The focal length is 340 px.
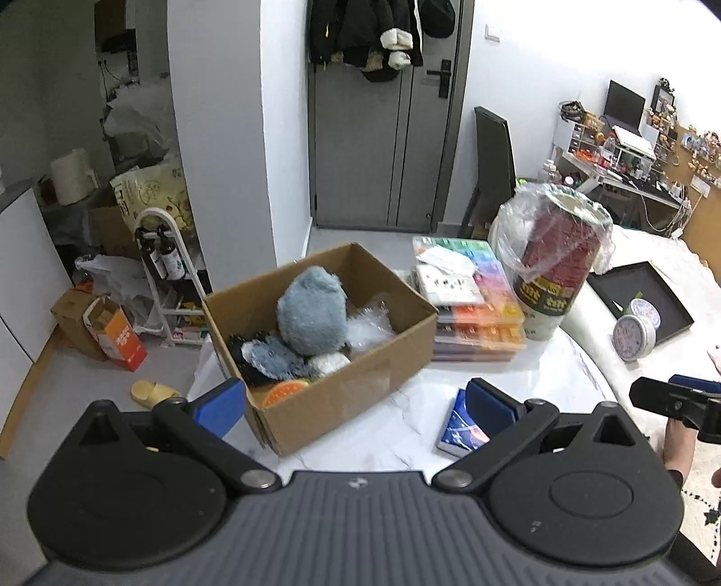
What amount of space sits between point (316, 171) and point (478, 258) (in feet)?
4.96

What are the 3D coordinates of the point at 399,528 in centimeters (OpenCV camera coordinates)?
(0.7, 3.8, 4.6)

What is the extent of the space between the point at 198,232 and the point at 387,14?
113.1 cm

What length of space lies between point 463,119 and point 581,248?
5.027ft

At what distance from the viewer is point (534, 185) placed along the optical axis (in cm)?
37.0

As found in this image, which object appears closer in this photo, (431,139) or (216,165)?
(216,165)

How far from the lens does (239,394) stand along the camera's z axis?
12.4 cm

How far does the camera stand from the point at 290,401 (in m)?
0.26

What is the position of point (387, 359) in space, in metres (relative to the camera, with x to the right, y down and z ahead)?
(0.029, 0.055, 0.313)

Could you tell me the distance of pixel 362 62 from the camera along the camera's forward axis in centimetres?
121.0

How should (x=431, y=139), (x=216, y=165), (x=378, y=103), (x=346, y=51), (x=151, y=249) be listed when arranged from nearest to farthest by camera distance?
(x=216, y=165) < (x=151, y=249) < (x=346, y=51) < (x=378, y=103) < (x=431, y=139)

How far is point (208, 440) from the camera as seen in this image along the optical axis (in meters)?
0.07

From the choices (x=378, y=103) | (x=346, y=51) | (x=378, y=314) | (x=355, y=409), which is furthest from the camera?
(x=378, y=103)

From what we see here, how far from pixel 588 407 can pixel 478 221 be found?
159.8 centimetres

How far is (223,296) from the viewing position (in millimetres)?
345

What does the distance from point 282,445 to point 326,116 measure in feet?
5.52

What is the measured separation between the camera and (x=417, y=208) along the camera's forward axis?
191.9 centimetres

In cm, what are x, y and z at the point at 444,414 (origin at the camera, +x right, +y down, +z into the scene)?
(10.0, 12.8, 35.8)

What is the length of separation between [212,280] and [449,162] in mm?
1381

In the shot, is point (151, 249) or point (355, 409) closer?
point (355, 409)

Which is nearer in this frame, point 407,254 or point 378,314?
point 378,314

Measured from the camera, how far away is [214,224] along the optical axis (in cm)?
92.7

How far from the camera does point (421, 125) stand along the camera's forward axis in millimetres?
1576
